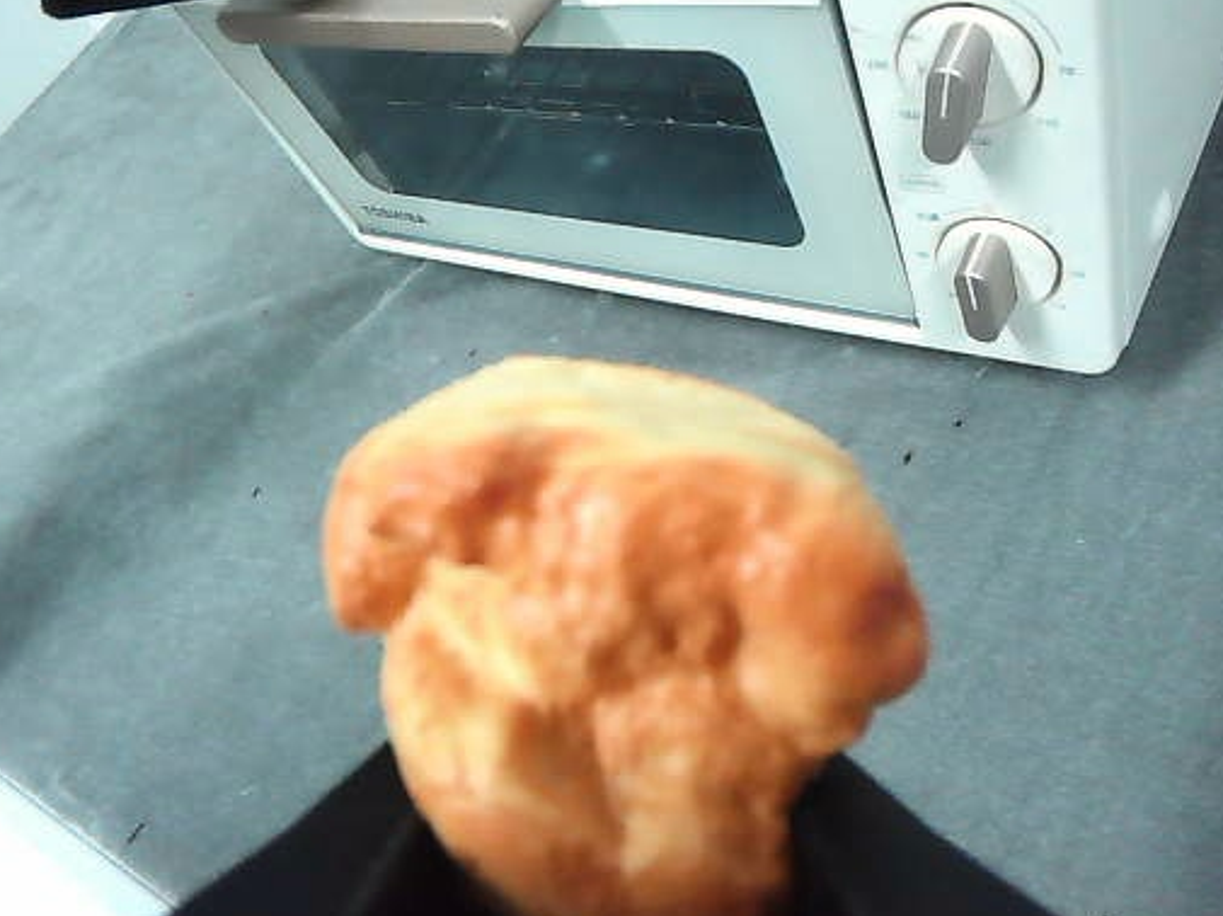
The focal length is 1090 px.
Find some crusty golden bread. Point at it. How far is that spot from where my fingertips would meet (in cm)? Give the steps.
Where the fingertips would meet: pixel (609, 705), depth ≈ 12.3 cm
Crusty golden bread: pixel (628, 650), depth ≈ 7.9 cm
Forward = object depth - fingertip depth = 7.9 - 12.3 = -4.4 cm
Right of the fingertips ≈ 0.1 cm
Down from the fingertips ≈ -1.5 cm
Straight-line distance = √(forward² + right² + down²) = √((-4.4)² + 0.1² + (-1.5)²) = 4.6 cm
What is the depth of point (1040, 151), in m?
0.29
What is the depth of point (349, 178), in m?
0.52
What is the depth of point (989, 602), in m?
0.36
